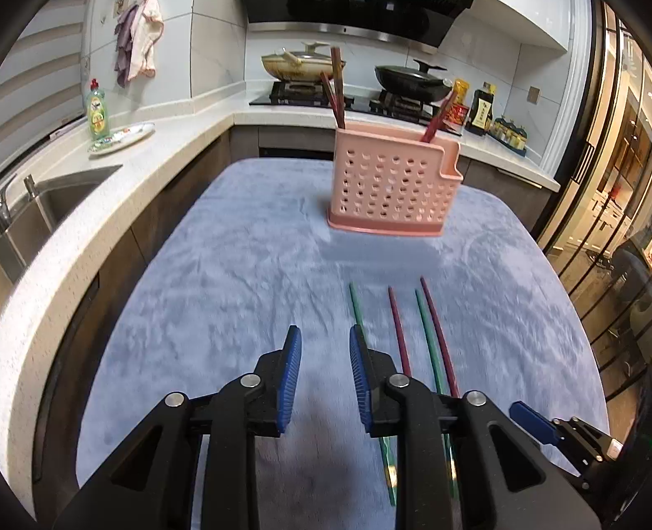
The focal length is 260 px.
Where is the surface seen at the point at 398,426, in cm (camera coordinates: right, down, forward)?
(2.2, 4.9, 6.4)

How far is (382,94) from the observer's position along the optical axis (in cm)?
92.9

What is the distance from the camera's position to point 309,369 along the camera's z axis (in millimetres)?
220

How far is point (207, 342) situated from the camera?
225mm

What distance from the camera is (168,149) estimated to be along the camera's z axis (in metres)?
0.402

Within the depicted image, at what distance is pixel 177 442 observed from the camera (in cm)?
4.8

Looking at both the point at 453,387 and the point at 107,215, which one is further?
the point at 107,215

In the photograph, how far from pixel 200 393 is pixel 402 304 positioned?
231mm

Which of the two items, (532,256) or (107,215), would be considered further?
(532,256)

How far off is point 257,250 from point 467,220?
379 millimetres

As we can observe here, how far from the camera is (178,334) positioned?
22.6 cm

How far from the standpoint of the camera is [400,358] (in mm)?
234

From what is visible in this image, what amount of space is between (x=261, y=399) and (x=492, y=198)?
679 millimetres

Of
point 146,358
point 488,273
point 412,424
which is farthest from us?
point 488,273

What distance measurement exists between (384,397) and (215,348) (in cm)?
19.9

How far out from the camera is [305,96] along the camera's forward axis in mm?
799

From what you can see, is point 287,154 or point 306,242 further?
point 287,154

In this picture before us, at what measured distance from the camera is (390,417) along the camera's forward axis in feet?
0.215

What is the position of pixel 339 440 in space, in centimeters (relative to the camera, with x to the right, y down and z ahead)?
(1.1, 14.5, 17.5)

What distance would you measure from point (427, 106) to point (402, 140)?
895 mm

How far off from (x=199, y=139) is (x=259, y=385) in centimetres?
56.2

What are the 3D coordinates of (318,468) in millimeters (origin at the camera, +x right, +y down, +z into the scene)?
(-6, 162, 156)

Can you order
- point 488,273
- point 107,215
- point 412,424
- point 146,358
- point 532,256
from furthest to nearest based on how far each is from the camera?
point 532,256 > point 488,273 > point 107,215 > point 146,358 > point 412,424
